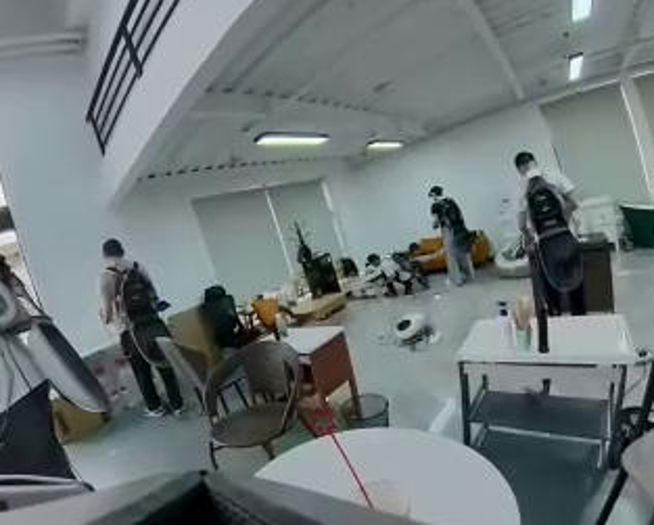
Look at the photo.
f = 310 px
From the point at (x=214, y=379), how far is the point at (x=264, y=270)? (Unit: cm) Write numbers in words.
four hundred centimetres
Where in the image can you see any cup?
(x=389, y=503)
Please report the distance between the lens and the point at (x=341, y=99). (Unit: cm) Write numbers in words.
three hundred ninety-three centimetres
